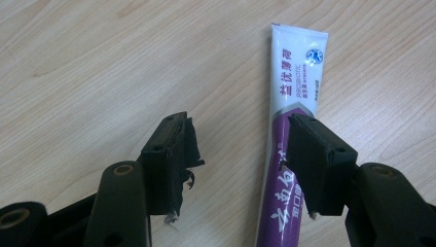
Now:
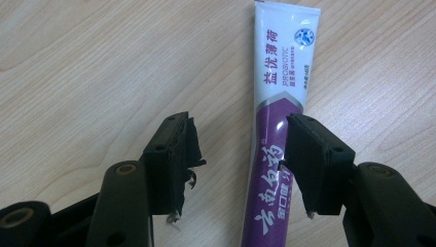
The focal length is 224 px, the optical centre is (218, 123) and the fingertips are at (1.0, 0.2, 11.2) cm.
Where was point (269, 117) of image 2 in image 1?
[285, 125]
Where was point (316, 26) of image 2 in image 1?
[324, 47]
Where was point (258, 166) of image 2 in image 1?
[274, 168]
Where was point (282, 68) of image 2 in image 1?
[295, 82]
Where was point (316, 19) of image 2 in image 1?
[324, 41]
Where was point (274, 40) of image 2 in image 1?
[288, 58]
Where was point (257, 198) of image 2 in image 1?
[274, 197]
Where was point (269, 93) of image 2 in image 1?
[285, 103]
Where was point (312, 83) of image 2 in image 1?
[320, 97]
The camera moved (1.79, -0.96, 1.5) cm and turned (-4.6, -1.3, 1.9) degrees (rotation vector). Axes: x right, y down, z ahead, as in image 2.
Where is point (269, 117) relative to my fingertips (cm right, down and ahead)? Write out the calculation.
Same point in image 1: (285, 125)
Lens distortion: small
With the camera's turn undone = (285, 125) rotated by (4.6, 1.3, -1.9) degrees = (291, 105)
Disparity in x = 291 - 269 = 22 px
Pixels from centre = 291 - 218 = 73 px
Depth = (focal length * move right - pixels from centre * move ahead) / disparity = (224 * 1.79 - 73 * 1.5) / 22 = (400.96 - 109.5) / 22 = 291.46 / 22 = 13.2 cm
Right of the camera = (x - centre x) * depth / focal length = (269 - 218) * 13.2 / 224 = 3.0 cm
Down from the camera = (y - centre y) * depth / focal length = (117 - 123) * 13.2 / 224 = -0.4 cm
Offset = (right, down, depth) - fingertips = (3.0, -0.4, 13.2) - (1.0, 0.2, 11.2) = (2.0, -0.6, 2.0) cm
Between the fingers? no
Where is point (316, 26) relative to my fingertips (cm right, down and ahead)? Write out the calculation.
Same point in image 1: (324, 47)
Lens distortion: small
With the camera's turn undone = (324, 47) rotated by (4.6, 1.3, -1.9) degrees = (331, 22)
Disparity in x = 331 - 316 = 15 px
Pixels from centre = 331 - 218 = 113 px
Depth = (focal length * move right - pixels from centre * move ahead) / disparity = (224 * 1.79 - 113 * 1.5) / 15 = (400.96 - 169.5) / 15 = 231.46 / 15 = 15.4 cm
Right of the camera = (x - centre x) * depth / focal length = (316 - 218) * 15.4 / 224 = 6.7 cm
Down from the camera = (y - centre y) * depth / focal length = (26 - 123) * 15.4 / 224 = -6.7 cm
Offset = (right, down, depth) - fingertips = (6.7, -6.7, 15.4) - (1.0, 0.2, 11.2) = (5.7, -6.9, 4.2) cm
Between the fingers? no
